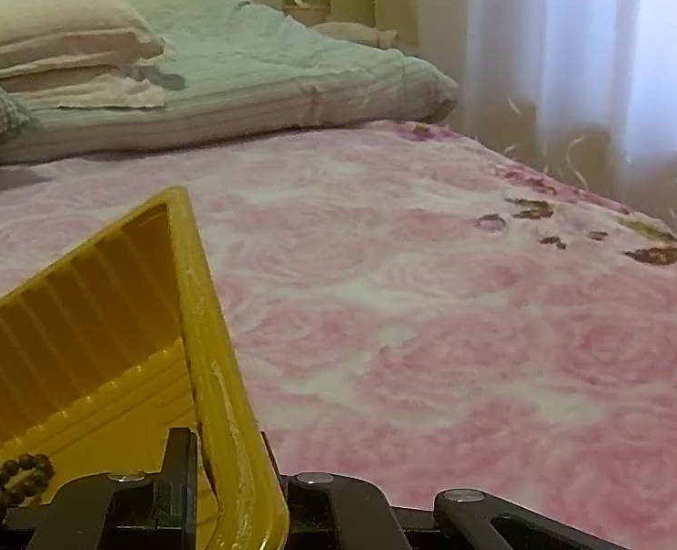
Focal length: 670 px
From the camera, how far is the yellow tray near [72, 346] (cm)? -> 33.2 cm
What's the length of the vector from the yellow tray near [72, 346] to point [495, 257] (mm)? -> 389 mm
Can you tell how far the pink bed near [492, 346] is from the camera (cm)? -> 46.0 cm
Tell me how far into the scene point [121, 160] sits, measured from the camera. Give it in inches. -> 36.1 in
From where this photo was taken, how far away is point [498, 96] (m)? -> 1.757 m
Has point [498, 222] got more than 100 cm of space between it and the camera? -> No
